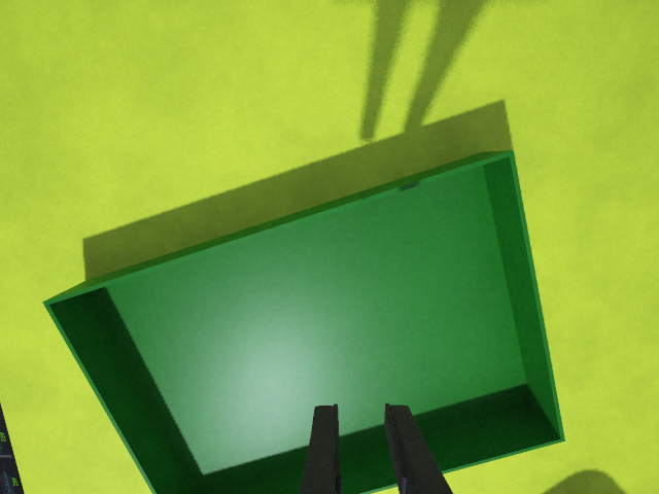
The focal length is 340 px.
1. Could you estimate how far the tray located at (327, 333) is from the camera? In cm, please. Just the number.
22.2
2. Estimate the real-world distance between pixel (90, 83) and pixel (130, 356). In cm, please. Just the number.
16.7
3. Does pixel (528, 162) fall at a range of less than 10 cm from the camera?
No.
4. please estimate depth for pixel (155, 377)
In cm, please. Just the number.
22.7
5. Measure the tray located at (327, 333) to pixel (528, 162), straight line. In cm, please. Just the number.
16.2
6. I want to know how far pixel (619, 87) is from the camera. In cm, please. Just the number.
19.1
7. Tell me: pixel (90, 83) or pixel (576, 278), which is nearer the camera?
pixel (90, 83)
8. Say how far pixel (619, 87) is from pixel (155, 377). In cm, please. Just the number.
33.5
